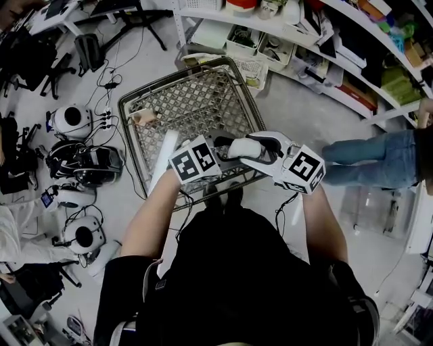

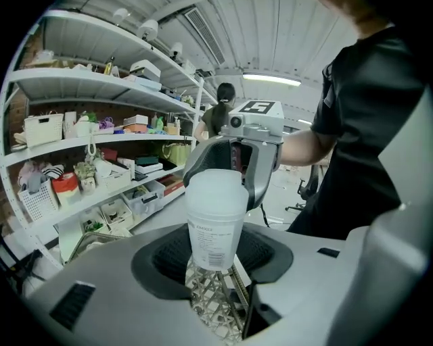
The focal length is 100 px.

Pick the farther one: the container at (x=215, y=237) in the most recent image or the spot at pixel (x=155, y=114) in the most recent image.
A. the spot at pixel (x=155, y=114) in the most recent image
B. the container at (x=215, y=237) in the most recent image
A
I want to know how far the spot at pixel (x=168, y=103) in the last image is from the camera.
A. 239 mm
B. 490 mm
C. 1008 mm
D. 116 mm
C
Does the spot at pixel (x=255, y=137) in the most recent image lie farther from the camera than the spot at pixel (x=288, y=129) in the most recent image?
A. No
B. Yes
A
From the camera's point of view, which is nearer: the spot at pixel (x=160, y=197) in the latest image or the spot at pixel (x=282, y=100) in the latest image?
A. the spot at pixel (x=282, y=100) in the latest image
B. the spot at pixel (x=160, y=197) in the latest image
B
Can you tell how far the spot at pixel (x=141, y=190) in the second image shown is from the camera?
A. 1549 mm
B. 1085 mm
B
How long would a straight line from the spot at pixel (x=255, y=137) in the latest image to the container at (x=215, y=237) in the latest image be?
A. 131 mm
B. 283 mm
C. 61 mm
A
